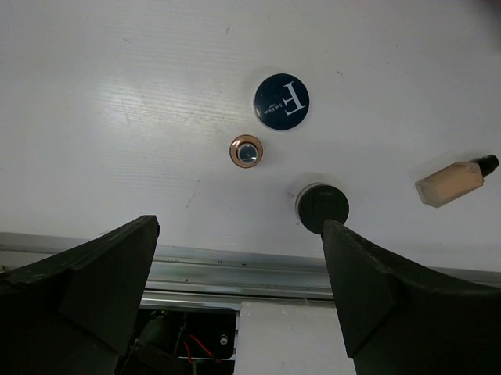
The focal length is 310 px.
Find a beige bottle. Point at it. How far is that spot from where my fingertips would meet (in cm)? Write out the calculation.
Where the fingertips would meet: at (237, 224), depth ≈ 14.9 cm
Beige bottle: at (462, 177), depth ≈ 37.2 cm
Forward = object depth - fingertip depth = 37.2 - 14.9 = 22.3 cm
Right of the fingertips ≈ 26.5 cm
Down from the fingertips ≈ -3.2 cm
Straight-line distance = √(forward² + right² + down²) = √(22.3² + 26.5² + (-3.2)²) = 34.8 cm
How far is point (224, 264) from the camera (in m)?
0.41
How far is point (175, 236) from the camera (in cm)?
39.7
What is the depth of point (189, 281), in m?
0.41
